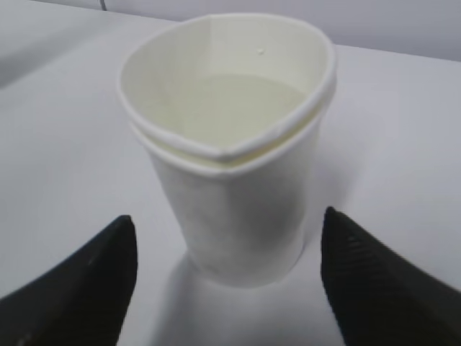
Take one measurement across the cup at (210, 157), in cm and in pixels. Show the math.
Actual span ~ 10.1 cm
Edges: (191, 257), (240, 14)
Apparent span = sqrt((240 - 191)**2 + (257 - 14)**2) = 248 px
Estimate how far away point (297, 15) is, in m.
0.326
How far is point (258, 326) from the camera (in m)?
0.138
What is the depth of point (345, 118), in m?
0.232
